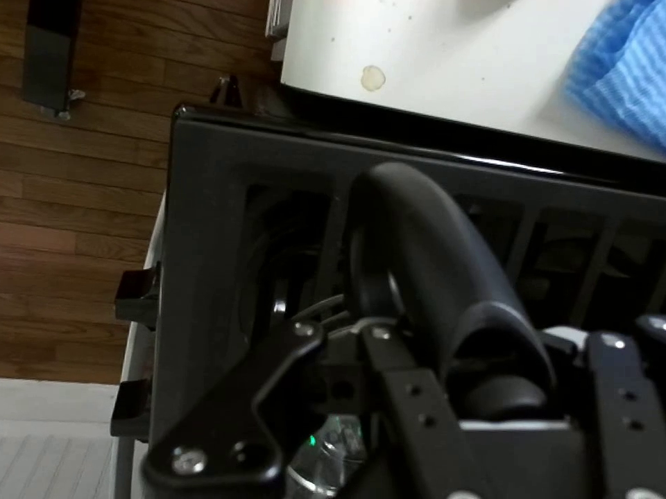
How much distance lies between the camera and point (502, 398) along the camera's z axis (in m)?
0.10

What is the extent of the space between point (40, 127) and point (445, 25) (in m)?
1.07

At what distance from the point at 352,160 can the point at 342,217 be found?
0.03 metres

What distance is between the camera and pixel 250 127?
0.23m

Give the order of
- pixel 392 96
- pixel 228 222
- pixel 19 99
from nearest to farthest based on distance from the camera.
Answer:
pixel 228 222, pixel 392 96, pixel 19 99

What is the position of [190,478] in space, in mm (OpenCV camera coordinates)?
(-23, 37, 82)

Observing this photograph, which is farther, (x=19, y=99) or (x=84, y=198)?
(x=84, y=198)

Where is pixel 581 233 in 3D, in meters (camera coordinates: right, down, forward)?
(0.139, -0.009, 0.283)

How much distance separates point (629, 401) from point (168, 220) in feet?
0.65

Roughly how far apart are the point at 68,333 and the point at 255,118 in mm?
1220

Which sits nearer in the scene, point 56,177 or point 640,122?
point 640,122

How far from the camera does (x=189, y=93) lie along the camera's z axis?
1.10 meters

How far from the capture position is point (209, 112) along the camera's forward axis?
23.8cm

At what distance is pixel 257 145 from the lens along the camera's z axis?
0.745ft

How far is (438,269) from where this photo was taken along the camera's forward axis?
0.13 meters

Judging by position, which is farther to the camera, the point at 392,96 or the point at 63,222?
the point at 63,222

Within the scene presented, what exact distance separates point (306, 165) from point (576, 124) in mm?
161

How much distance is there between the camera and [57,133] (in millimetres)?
1084

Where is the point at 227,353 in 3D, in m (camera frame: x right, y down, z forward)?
(-0.055, 0.055, 0.268)

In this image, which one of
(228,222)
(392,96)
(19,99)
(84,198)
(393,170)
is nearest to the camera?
(393,170)

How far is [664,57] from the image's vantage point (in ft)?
0.88

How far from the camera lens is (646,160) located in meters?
0.30

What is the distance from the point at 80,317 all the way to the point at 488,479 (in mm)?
1344
